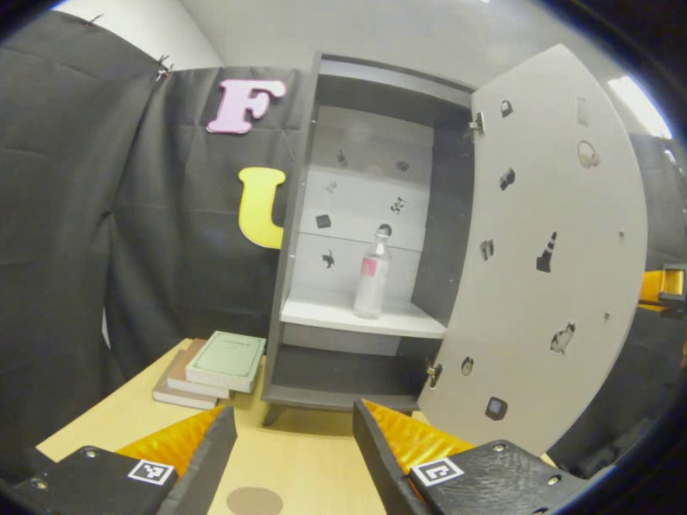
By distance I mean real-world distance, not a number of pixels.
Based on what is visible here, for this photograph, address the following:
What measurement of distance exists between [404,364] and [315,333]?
27.5 cm

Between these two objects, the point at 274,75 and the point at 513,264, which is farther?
the point at 274,75

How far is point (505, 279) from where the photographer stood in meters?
0.379

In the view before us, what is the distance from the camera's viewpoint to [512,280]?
36.1 centimetres

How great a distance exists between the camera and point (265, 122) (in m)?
0.940

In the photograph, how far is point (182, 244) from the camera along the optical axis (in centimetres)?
87.6

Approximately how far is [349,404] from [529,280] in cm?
43.8

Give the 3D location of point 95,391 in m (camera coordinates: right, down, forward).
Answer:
(-0.921, 0.589, 0.604)

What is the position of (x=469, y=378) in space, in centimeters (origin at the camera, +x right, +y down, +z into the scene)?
(22.5, 22.3, 39.4)

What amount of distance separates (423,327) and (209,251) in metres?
0.746

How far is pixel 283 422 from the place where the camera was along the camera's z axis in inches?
22.02

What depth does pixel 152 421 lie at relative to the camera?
1.362 ft

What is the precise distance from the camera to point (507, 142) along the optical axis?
0.383 meters

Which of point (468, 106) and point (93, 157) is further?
point (93, 157)

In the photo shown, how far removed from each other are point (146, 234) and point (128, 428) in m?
0.776

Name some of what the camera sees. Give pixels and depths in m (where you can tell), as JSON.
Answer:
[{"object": "clear bottle", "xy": [371, 272]}, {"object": "white shelf", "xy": [339, 314], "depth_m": 0.554}, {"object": "wooden table", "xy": [313, 465], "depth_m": 0.425}, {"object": "round brown coaster", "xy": [254, 502]}, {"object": "grey cabinet", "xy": [304, 215]}]

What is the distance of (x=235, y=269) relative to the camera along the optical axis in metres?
0.905

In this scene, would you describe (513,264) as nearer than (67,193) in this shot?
Yes
